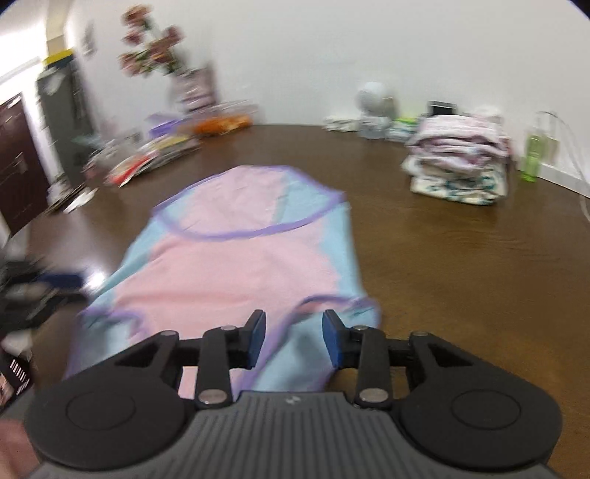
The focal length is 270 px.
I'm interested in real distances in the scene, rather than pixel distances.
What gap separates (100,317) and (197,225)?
17.7cm

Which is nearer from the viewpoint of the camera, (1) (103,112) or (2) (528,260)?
(2) (528,260)

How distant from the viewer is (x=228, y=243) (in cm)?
31.0

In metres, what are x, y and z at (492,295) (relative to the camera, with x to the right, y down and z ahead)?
(0.180, 0.042, 0.201)

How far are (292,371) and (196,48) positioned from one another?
44.37 inches

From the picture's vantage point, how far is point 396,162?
0.45 m

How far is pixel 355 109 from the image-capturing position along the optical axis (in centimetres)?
62.8

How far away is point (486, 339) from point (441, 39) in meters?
0.57

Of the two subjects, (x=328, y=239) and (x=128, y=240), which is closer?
(x=328, y=239)

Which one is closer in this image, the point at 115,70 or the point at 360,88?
the point at 360,88

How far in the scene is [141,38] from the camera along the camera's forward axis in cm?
66.3

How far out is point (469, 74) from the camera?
39.6cm

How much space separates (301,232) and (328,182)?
138 millimetres

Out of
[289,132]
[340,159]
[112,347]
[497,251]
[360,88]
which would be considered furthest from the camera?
[289,132]

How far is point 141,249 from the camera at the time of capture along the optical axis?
0.33 metres

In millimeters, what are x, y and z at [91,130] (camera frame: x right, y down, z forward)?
(-2285, -1337, 2224)

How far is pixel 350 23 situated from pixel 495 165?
492 millimetres

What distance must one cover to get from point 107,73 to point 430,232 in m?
2.35

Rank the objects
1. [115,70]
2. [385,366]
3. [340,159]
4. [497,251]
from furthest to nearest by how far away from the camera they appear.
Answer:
[115,70] > [340,159] > [497,251] > [385,366]

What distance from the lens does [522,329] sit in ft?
0.54

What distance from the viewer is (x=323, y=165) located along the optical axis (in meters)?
0.47

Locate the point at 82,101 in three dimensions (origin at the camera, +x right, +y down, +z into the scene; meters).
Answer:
(-2.372, -1.659, 2.015)

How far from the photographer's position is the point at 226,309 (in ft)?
0.76
